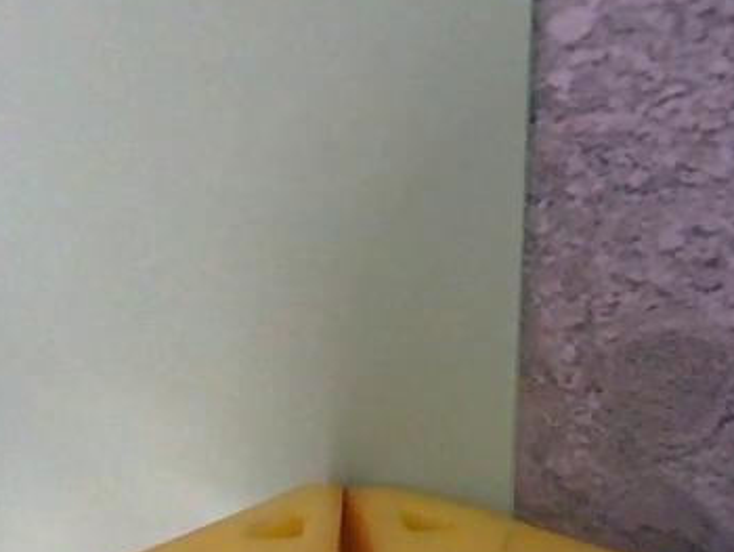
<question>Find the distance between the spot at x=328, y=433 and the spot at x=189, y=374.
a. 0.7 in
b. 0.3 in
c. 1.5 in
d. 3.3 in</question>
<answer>a.</answer>
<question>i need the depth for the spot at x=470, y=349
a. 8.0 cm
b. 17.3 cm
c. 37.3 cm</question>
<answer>a.</answer>
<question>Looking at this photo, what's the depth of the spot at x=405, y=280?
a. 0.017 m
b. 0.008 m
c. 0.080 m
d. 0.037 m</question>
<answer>c.</answer>
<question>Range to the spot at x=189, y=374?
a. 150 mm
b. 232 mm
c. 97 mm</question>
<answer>c.</answer>
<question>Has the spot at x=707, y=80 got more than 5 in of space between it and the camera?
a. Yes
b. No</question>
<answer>b.</answer>
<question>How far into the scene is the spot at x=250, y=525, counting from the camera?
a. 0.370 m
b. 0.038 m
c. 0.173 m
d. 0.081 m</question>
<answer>d.</answer>
